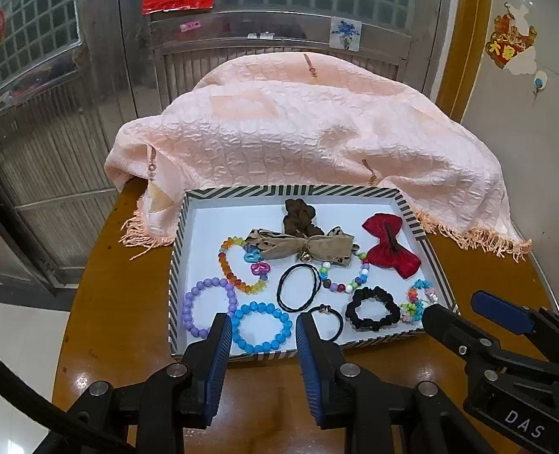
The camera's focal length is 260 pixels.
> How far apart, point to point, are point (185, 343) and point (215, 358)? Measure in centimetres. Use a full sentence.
The distance from point (185, 343) to point (215, 358) is 18.7 cm.
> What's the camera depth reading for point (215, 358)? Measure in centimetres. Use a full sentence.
The z-distance from the camera to point (215, 358) is 8.4 cm.
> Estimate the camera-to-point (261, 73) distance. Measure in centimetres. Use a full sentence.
From the viewpoint of this photo, point (261, 73) is 50.3 cm away.
